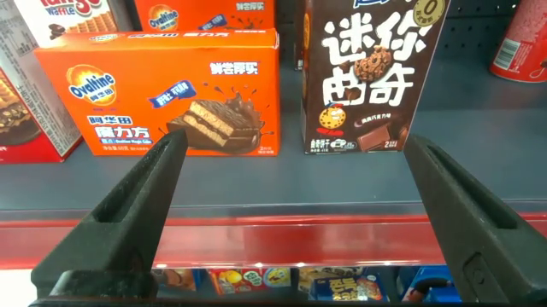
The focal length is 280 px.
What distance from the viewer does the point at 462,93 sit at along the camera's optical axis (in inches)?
13.29

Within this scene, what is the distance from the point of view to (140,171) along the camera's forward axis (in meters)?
0.094

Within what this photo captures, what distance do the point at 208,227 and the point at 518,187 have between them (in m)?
0.247

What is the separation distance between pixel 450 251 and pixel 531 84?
39.4cm

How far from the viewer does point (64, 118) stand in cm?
25.4

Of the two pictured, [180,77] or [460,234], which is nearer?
[460,234]

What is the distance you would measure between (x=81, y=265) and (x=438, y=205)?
11.0cm

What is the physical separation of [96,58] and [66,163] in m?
0.114

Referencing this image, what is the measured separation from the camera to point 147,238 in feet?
0.276

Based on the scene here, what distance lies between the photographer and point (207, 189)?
224 mm

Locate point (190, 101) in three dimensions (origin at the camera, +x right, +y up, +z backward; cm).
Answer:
(-6.3, 4.3, -21.6)

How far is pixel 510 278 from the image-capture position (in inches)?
2.65

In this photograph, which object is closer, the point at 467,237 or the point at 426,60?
the point at 467,237

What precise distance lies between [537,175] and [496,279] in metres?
0.230

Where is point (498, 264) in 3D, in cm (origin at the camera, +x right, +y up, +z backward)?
(5.9, -2.8, -7.1)

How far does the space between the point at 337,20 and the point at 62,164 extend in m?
0.264

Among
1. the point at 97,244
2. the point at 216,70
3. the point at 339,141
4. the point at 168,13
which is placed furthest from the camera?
the point at 168,13

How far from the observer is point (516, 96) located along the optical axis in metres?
0.327

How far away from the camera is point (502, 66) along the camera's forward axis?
354 mm

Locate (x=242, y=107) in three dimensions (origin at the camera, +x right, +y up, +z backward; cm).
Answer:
(-2.3, 3.8, -21.6)

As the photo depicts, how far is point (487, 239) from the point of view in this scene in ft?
0.247

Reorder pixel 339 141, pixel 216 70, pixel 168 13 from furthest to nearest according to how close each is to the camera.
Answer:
pixel 168 13, pixel 339 141, pixel 216 70

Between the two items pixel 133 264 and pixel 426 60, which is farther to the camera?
pixel 426 60
